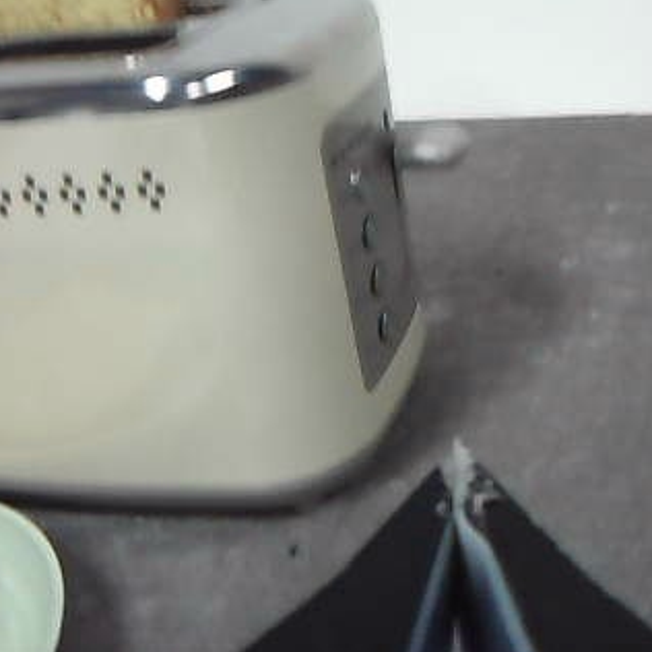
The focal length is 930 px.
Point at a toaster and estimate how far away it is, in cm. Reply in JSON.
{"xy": [102, 263], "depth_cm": 31.4}
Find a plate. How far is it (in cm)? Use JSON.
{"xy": [1, 549], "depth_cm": 35.3}
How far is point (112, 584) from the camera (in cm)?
35.1
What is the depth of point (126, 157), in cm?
29.3
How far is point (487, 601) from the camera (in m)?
0.10
